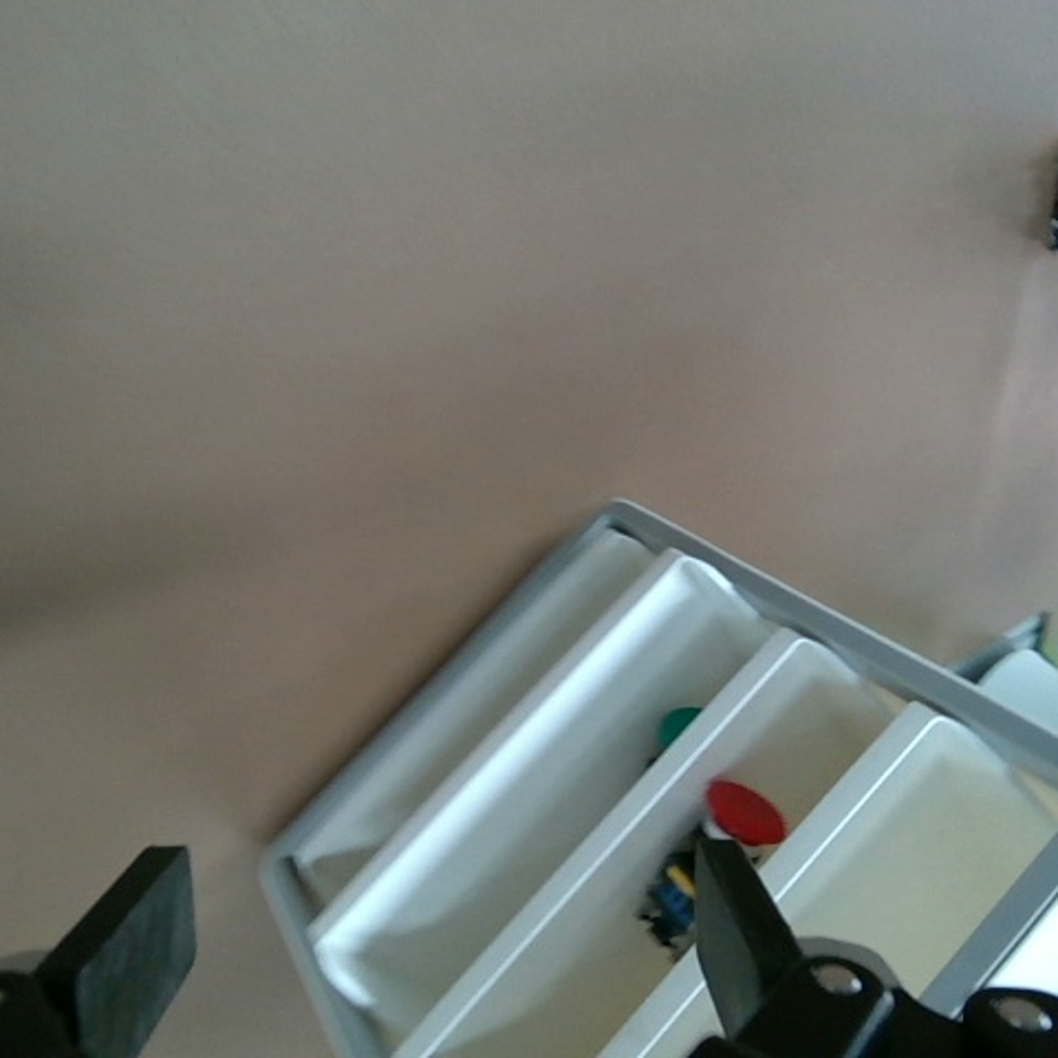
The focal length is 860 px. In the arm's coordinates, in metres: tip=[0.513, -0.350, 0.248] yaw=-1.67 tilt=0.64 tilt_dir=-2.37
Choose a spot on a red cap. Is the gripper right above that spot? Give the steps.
Red cap: at (743, 814)
Spot straight below the gripper: (177, 447)
Offset right in the picture ≈ 0.183 m
Offset up in the picture ≈ -0.158 m
Picture right, in the arm's axes = (cos(yaw), sin(yaw)) = (cos(-1.67), sin(-1.67)) = (-0.099, -0.995)
Picture up, in the arm's axes = (-sin(yaw), cos(yaw)) = (0.995, -0.099)
Move = offset right * picture right + offset up * picture up = 0.183 * (-0.099, -0.995) + (-0.158) * (0.995, -0.099) = (-0.175, -0.166) m
New position = tip + move = (0.513, -0.350) + (-0.175, -0.166) = (0.338, -0.516) m
Length of the move = sqrt((-0.175)^2 + (-0.166)^2) = 0.241 m
Lined up (within 0.02 m)? 0.241 >= 0.02, so no
